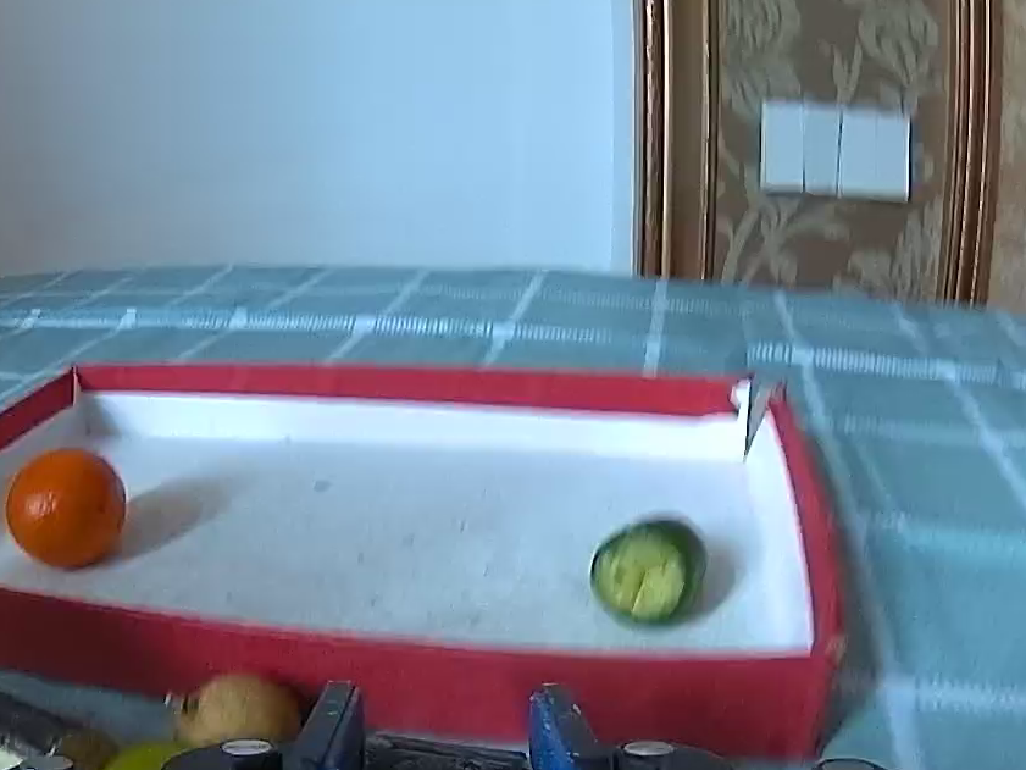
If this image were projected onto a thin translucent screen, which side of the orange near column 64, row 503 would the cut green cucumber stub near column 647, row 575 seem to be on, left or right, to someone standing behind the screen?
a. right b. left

b

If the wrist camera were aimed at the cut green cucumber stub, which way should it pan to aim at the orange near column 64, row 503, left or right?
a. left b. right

a

